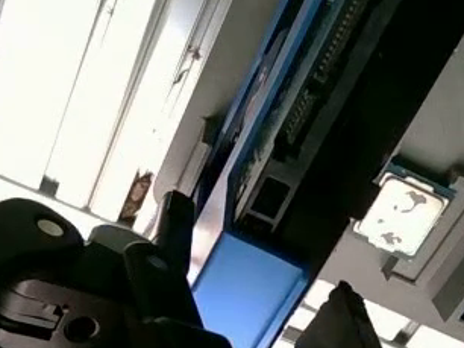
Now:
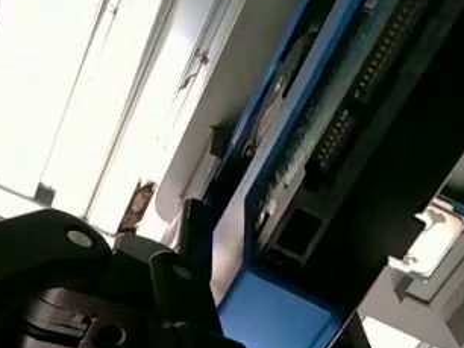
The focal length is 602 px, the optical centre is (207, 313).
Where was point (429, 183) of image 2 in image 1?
[384, 150]
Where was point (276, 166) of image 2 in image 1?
[255, 145]
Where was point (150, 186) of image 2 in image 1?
[148, 176]
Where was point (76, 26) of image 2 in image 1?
[75, 26]
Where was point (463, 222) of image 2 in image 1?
[443, 203]
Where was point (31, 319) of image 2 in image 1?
moved
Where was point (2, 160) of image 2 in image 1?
[8, 154]
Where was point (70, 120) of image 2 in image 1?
[71, 115]
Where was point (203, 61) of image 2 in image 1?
[196, 56]
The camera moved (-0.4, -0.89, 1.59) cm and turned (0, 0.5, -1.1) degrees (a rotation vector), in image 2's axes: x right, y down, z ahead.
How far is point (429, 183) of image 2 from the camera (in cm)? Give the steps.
Match in image 1: (384, 150)
Lens distortion: small
Without the rotation = (384, 150) rotated by (0, -0.5, 1.1) degrees = (381, 154)
Shift in x = 381 - 429 = -48 px
Pixels from centre = 381 - 207 = 174 px
Depth = (focal length · move right - pixels from centre · move ahead) / shift = (602 · (-0.4) - 174 · 1.59) / (-48) = (-240.8 - 276.66) / (-48) = -517.46 / (-48) = 10.8 cm
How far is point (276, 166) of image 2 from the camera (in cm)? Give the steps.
Match in image 1: (255, 145)
Lens distortion: small
Without the rotation = (255, 145) rotated by (0, -0.5, 1.1) degrees = (253, 146)
Shift in x = 253 - 276 = -23 px
Pixels from centre = 253 - 207 = 46 px
Depth = (focal length · move right - pixels from centre · move ahead) / shift = (602 · (-0.4) - 46 · 1.59) / (-23) = (-240.8 - 73.14) / (-23) = -313.94 / (-23) = 13.6 cm
